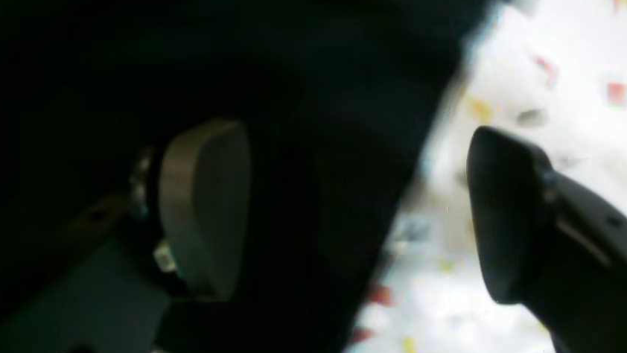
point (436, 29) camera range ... 0.14 m
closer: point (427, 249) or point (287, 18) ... point (287, 18)
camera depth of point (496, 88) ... 0.14 m
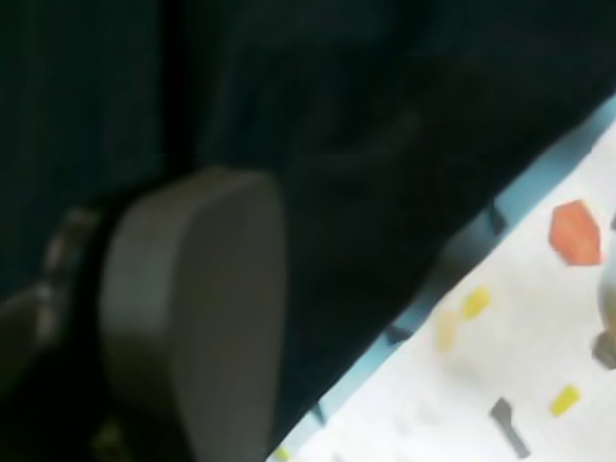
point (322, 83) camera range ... 0.19 m
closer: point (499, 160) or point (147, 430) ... point (147, 430)
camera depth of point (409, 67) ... 0.17 m
